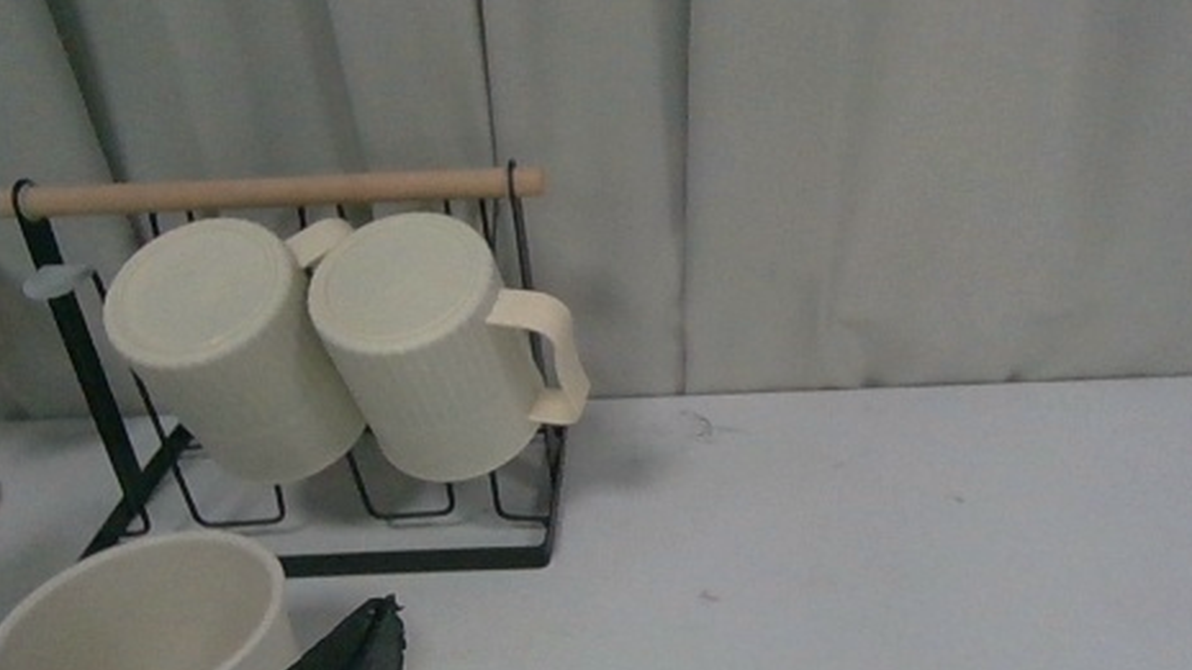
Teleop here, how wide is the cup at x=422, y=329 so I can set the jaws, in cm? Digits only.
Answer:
8.2
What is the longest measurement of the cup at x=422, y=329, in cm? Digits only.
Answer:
11.4
